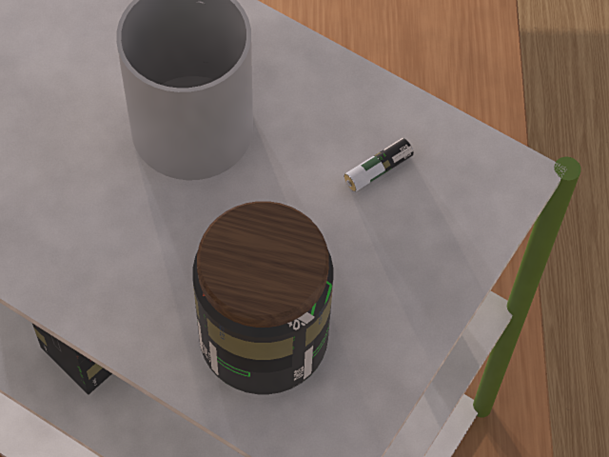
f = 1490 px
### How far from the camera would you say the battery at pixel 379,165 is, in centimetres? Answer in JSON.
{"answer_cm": 101.6}

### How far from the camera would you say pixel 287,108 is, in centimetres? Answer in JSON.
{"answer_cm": 105.1}

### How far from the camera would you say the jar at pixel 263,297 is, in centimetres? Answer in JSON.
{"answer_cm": 85.4}

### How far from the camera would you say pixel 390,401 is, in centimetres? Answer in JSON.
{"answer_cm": 95.2}

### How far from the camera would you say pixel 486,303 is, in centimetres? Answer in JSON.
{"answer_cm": 124.1}

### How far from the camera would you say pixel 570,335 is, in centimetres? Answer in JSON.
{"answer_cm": 216.1}

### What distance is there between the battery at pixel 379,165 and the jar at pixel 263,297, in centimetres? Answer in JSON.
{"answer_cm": 19.7}

